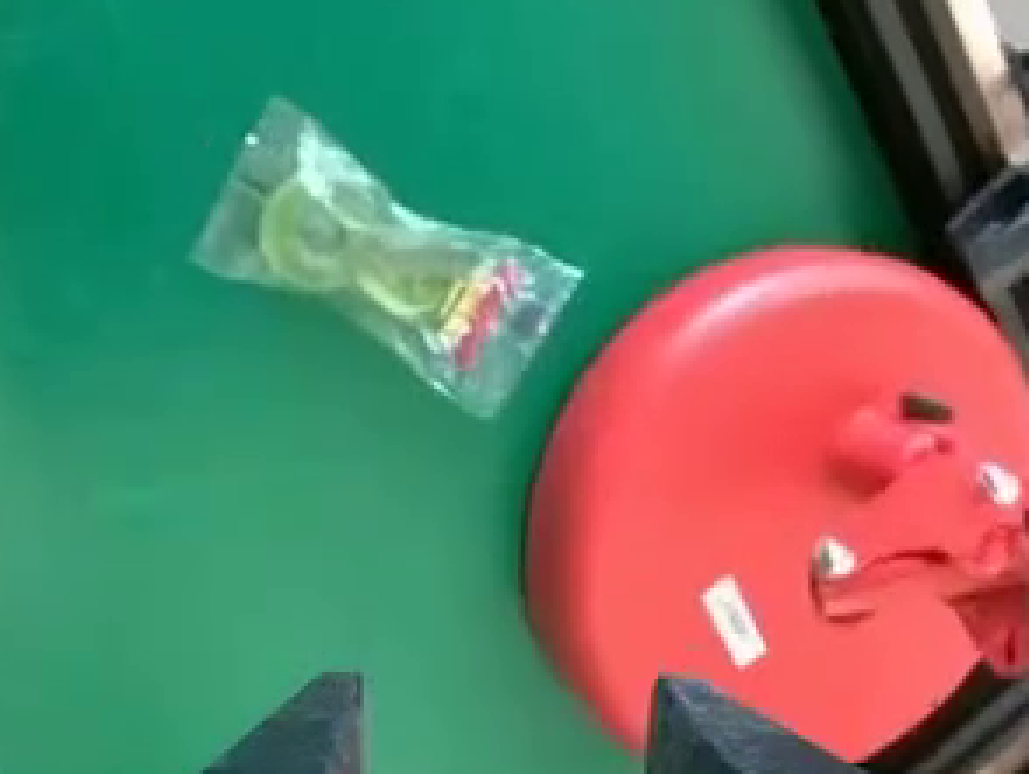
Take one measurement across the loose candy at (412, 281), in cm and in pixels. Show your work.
Actual size: about 7.9 cm
Opposite edges: (228, 173), (536, 354)
Apparent size = sqrt((536 - 228)^2 + (354 - 173)^2) = 357 px
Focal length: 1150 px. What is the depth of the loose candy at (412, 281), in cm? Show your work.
Distance from the camera = focal length * actual size / apparent size = 1150 * 7.9 / 357 = 25.4 cm
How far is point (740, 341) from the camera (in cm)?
27.4
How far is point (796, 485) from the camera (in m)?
0.288
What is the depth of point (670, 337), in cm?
27.6
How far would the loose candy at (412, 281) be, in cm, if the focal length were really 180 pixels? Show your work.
Distance from the camera = focal length * actual size / apparent size = 180 * 7.9 / 357 = 4.0 cm
